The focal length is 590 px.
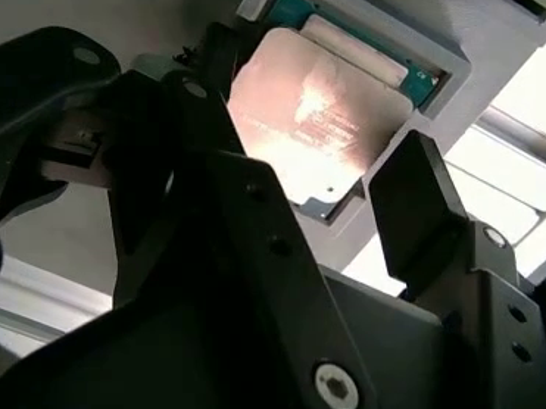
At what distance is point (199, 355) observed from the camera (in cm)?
7.0

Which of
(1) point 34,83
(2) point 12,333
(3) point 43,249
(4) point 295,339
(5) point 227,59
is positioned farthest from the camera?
(2) point 12,333

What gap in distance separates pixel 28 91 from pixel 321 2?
0.234 ft

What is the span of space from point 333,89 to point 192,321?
0.083 m

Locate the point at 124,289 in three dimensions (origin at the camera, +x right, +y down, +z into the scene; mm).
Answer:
(-25, 14, 101)

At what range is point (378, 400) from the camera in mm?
67

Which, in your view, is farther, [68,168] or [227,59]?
[227,59]

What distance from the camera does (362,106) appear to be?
0.470 feet

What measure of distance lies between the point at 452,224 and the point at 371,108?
3.7 cm

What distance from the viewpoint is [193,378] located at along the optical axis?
6.8 centimetres

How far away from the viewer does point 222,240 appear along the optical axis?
0.080 metres

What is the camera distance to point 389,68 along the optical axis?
140 millimetres

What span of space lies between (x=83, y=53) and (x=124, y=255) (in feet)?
0.120

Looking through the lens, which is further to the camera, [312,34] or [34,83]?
[312,34]

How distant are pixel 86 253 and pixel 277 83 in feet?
0.322

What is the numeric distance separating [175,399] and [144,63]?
7.4cm

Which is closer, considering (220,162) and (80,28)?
(220,162)

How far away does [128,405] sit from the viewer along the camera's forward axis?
0.062m

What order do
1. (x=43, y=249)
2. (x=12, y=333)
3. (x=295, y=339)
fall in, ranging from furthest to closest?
1. (x=12, y=333)
2. (x=43, y=249)
3. (x=295, y=339)

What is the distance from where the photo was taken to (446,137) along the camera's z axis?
16.6 cm

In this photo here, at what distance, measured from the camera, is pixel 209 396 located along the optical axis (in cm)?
6.7

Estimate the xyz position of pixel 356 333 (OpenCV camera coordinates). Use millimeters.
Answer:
(11, 17, 82)

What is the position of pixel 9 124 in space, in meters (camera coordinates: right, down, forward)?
(-0.038, -0.011, 0.082)
